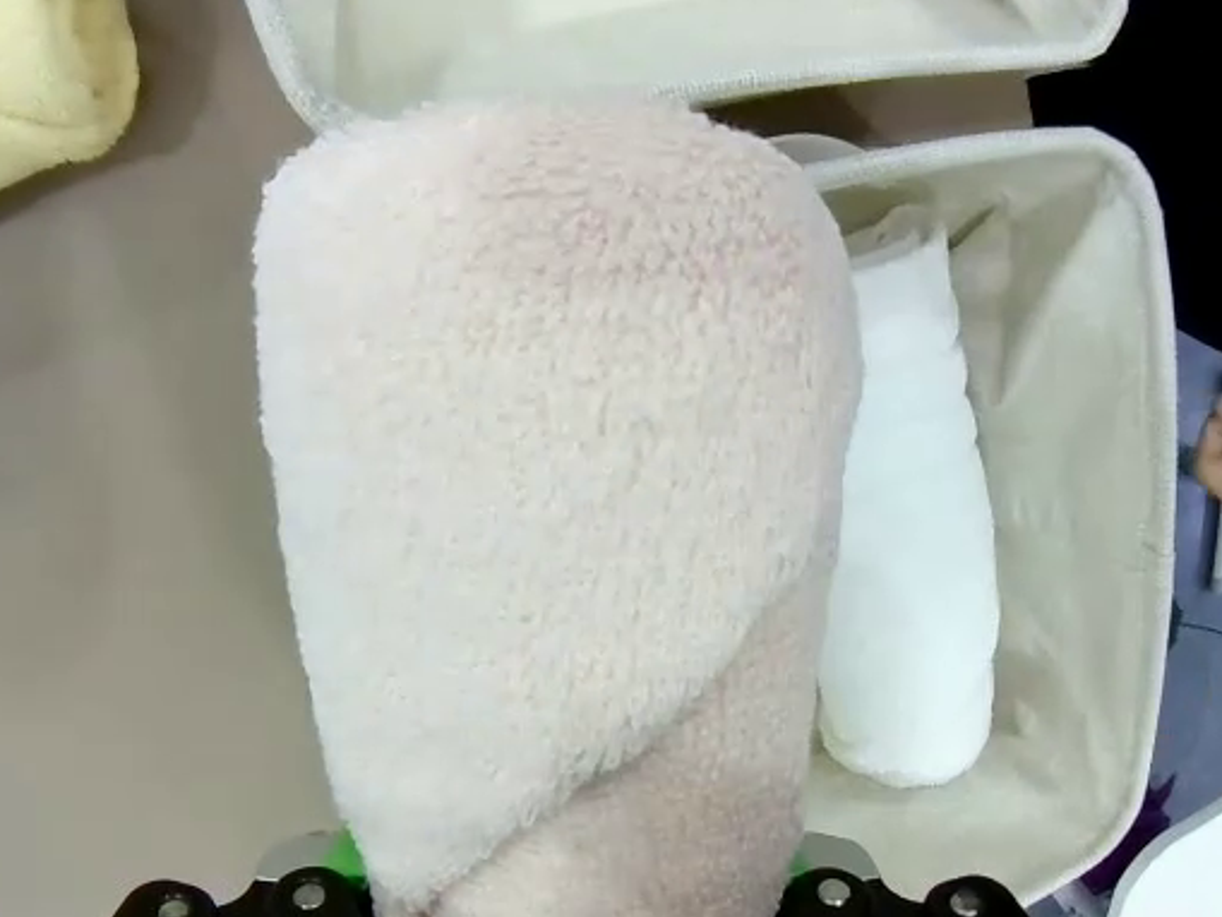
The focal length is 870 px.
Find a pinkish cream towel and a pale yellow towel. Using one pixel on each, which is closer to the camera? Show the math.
Pinkish cream towel: pixel (560, 370), depth ≈ 7.4 cm
Pale yellow towel: pixel (1, 82), depth ≈ 17.9 cm
Comparison: 7.4 < 17.9
Closer to the camera: pinkish cream towel
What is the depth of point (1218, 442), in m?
0.35
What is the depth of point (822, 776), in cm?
37.7
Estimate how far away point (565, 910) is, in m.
0.09
